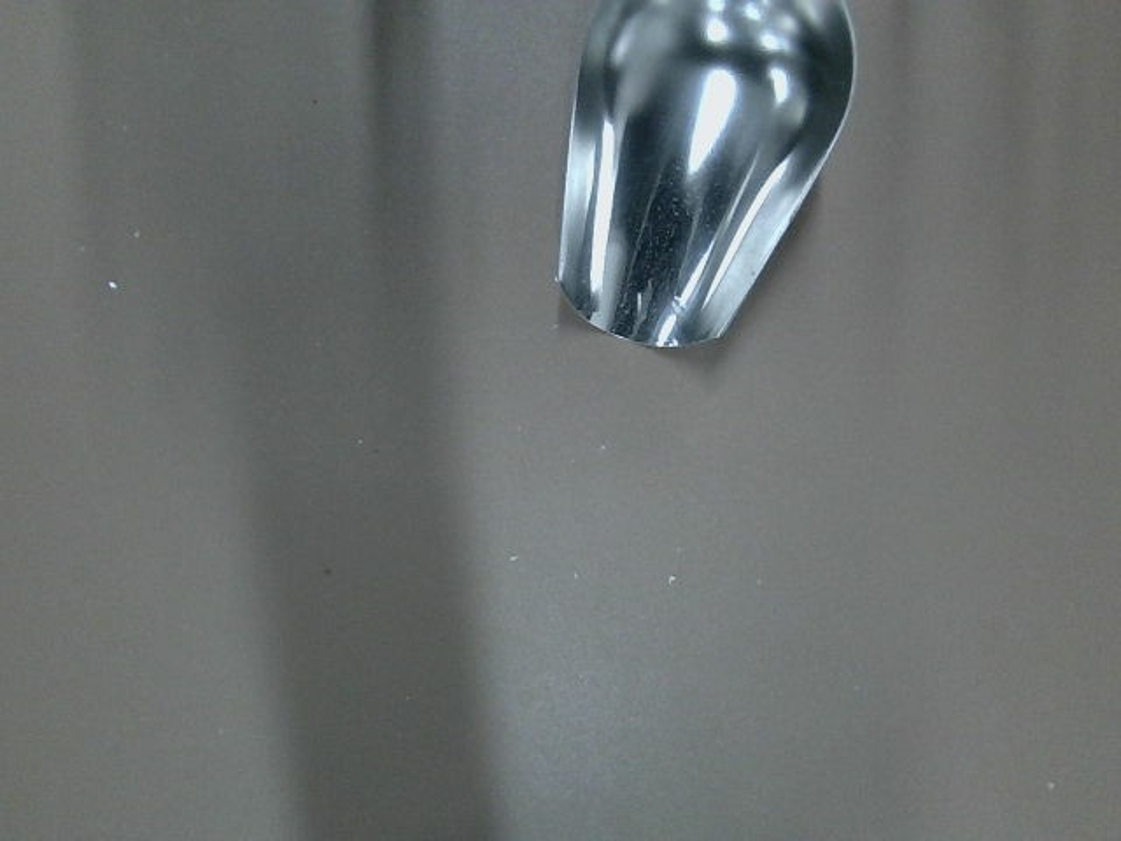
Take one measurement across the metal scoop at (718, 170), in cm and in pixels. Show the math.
Real size ~ 9.1 cm
Endpoints: (570, 157), (816, 179)
Size in the image = sqrt((816 - 570)**2 + (179 - 157)**2) = 247 px
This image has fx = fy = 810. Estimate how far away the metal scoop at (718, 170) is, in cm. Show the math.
Distance from the camera = focal length * real size / size in the image = 810 * 9.1 / 247 = 29.8 cm
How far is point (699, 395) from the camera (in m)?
0.33
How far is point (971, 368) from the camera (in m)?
0.33
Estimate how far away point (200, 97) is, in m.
0.32
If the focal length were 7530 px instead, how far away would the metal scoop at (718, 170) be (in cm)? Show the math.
Distance from the camera = focal length * real size / size in the image = 7530 * 9.1 / 247 = 277.4 cm
